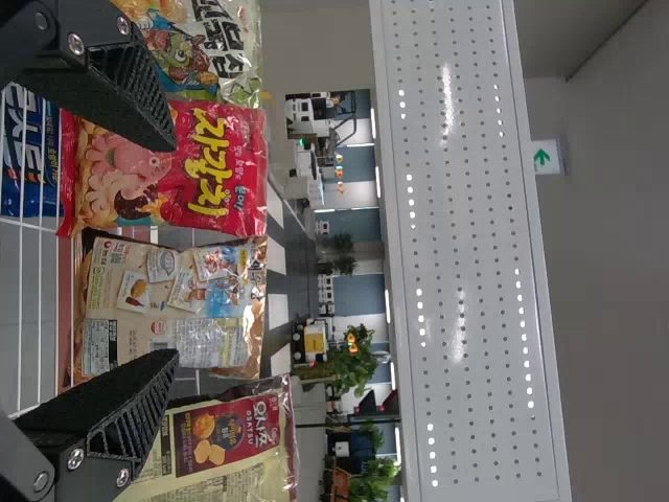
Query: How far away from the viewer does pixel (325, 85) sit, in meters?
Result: 2.445m
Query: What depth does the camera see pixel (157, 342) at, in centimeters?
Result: 42.9cm
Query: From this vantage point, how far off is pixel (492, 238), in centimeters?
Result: 50.8cm
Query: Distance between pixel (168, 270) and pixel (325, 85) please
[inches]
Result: 88.6in
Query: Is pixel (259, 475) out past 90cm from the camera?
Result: no
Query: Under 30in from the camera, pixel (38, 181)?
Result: yes
